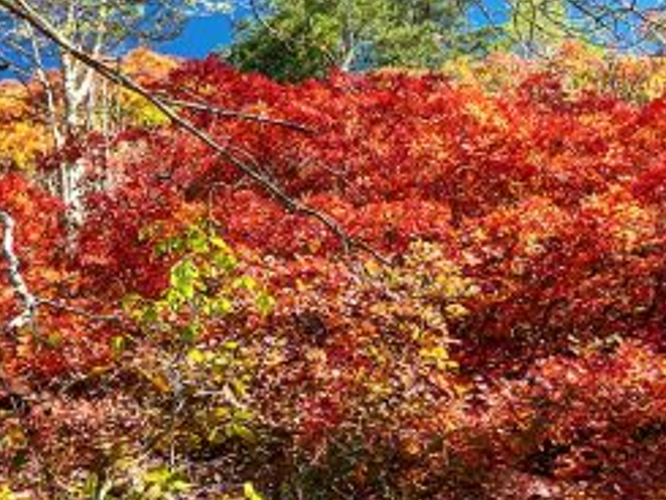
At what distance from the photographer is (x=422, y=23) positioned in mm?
4922

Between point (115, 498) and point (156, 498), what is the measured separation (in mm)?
772

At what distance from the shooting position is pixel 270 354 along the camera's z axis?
5.39 m

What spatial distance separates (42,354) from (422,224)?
100 inches

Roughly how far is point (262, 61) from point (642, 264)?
15.6 meters

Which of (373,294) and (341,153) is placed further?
(341,153)

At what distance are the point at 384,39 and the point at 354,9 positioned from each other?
18.8 meters

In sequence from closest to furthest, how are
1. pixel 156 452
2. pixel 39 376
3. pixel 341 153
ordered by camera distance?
pixel 156 452 → pixel 39 376 → pixel 341 153

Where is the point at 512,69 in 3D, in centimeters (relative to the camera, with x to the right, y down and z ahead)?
(346, -359, 2228)

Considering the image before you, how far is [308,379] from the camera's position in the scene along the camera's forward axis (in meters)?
5.48

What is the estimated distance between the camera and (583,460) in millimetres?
5819

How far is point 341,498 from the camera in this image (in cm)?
563

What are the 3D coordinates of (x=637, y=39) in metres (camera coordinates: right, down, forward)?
(1.05, -0.74, 4.01)

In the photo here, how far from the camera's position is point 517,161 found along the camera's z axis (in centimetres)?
802

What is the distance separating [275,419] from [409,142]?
11.6 ft

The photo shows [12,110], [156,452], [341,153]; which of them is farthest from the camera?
[12,110]

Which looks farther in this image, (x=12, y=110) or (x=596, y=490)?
(x=12, y=110)

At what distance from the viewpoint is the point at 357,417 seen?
5406mm

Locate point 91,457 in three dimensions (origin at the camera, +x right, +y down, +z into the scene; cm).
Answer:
(-116, 100, 524)

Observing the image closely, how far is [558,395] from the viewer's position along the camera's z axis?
552cm

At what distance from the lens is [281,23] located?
533cm

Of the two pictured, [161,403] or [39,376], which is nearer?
[161,403]

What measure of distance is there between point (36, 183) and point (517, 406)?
10.7m
